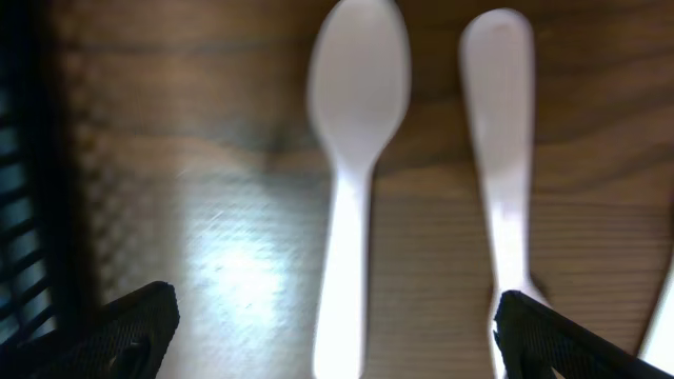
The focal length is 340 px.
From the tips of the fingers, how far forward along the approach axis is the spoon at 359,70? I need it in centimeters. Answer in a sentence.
The forward distance from the fingertips along the gripper's pointing direction to the spoon at 359,70 is 6.0 cm.
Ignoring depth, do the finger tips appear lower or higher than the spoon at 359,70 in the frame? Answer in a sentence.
In the frame, the finger tips appear lower than the spoon at 359,70.
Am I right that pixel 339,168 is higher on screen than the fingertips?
Yes.
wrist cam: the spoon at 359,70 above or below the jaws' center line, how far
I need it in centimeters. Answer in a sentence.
To bring the jaws onto the spoon at 359,70 vertically in the wrist view, the gripper should travel 5.9 cm up.
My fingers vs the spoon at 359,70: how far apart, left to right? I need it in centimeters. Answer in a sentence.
Measured sideways from the fingers, the position of the spoon at 359,70 is 0.9 cm right.
